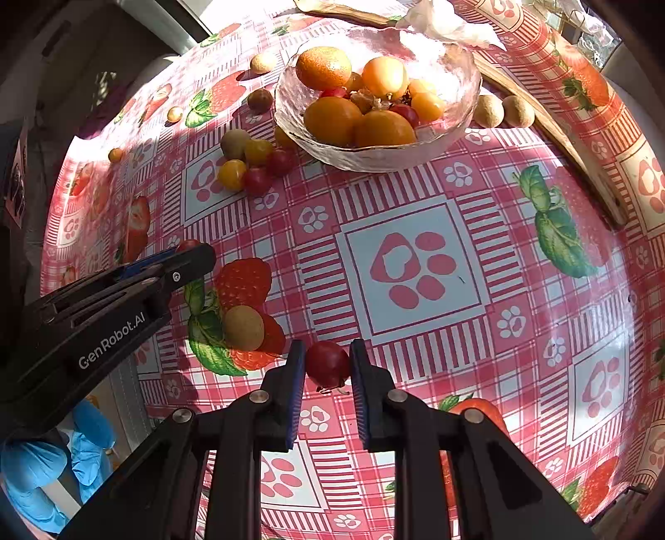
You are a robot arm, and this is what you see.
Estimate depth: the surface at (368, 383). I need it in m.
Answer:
0.085 meters
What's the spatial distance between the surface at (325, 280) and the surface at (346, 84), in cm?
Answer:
14.1 centimeters
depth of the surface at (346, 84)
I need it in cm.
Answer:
14.1 centimeters
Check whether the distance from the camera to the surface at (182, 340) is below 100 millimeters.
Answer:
no
